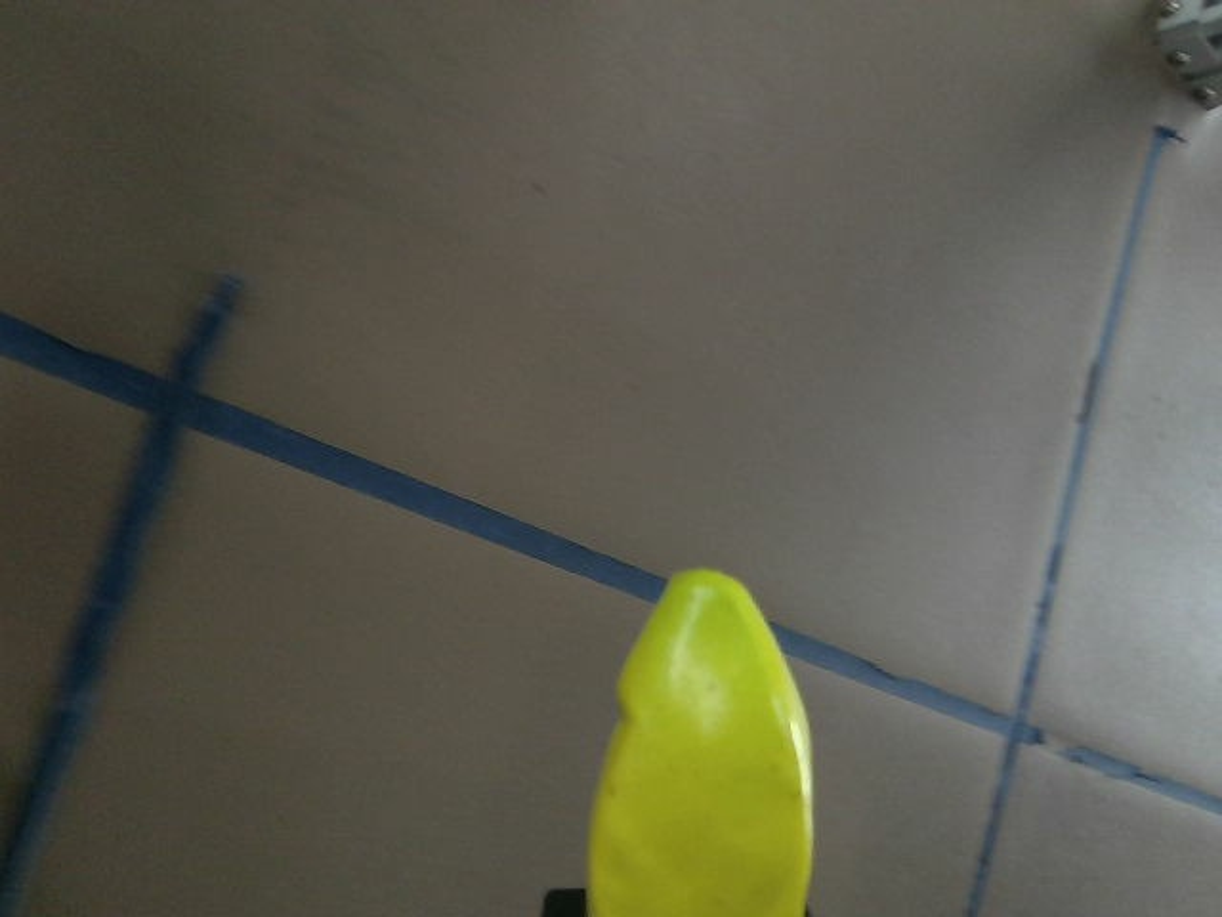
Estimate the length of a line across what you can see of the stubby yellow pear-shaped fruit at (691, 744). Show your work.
Physical span ~ 2.9 cm
Edge pixels: (611, 744), (808, 744)
Span in pixels = 808 - 611 = 197 px
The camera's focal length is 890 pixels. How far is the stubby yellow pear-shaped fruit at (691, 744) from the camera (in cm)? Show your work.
Distance = focal length * physical span / span in pixels = 890 * 2.9 / 197 = 13.1 cm
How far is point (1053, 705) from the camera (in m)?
0.326
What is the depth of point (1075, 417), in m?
0.342
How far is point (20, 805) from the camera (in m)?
0.214
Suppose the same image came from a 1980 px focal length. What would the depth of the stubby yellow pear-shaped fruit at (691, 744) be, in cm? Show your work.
Distance = focal length * physical span / span in pixels = 1980 * 2.9 / 197 = 29.1 cm
